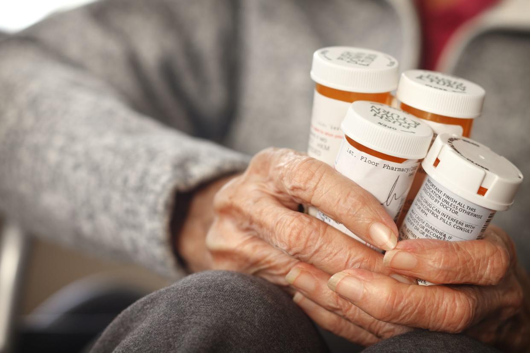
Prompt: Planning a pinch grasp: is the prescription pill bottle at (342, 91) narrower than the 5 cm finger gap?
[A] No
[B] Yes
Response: [B] Yes

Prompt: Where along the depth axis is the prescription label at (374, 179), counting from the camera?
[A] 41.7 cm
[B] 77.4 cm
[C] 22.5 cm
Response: [C] 22.5 cm

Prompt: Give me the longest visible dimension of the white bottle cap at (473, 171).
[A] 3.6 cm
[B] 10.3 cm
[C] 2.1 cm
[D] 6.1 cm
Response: [A] 3.6 cm

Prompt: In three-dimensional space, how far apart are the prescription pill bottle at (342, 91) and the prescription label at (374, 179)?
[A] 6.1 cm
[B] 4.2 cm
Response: [B] 4.2 cm

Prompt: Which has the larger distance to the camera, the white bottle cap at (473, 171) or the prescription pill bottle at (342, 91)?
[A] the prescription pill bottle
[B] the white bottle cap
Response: [A] the prescription pill bottle

